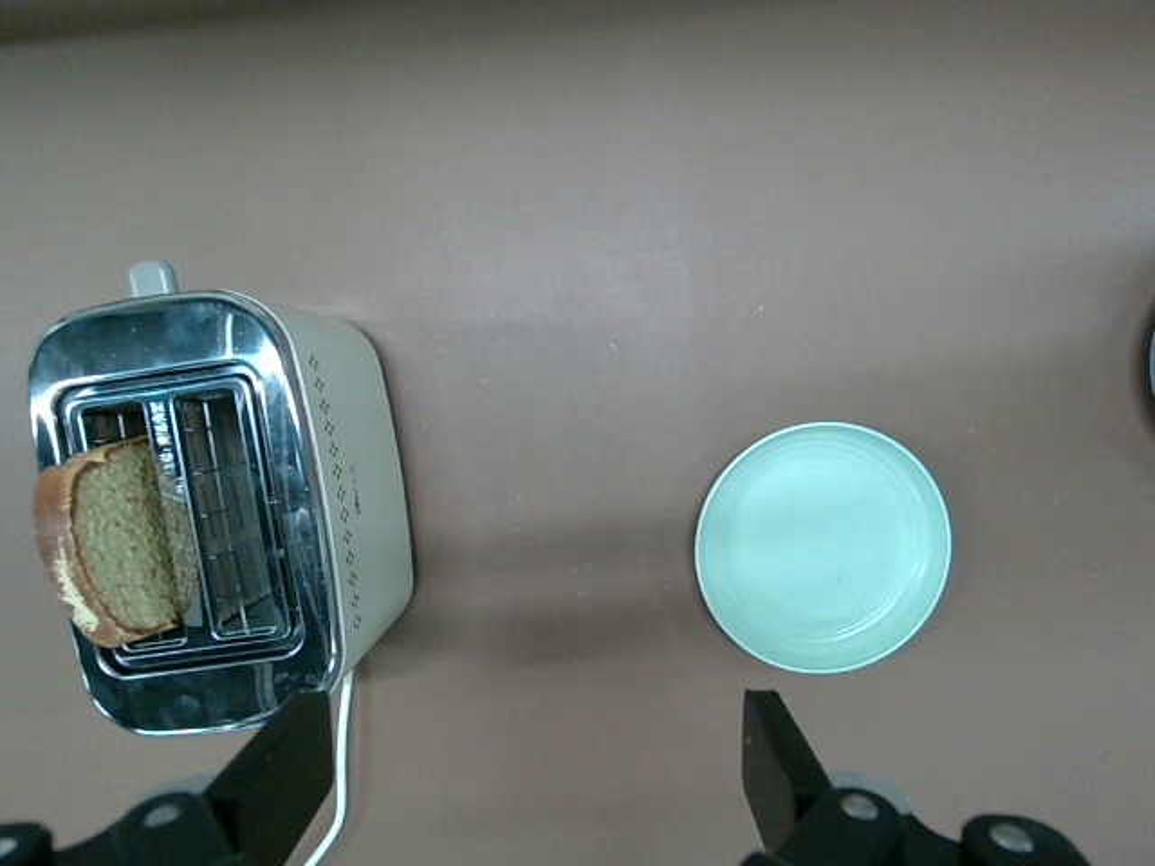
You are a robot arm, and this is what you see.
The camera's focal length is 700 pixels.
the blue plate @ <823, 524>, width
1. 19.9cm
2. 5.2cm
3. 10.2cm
1

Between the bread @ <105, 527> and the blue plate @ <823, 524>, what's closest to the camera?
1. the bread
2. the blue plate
1

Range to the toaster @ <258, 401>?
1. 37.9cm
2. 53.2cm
1

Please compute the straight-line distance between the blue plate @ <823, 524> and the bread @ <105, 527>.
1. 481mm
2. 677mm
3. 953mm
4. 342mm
1

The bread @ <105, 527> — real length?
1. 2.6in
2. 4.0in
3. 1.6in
2

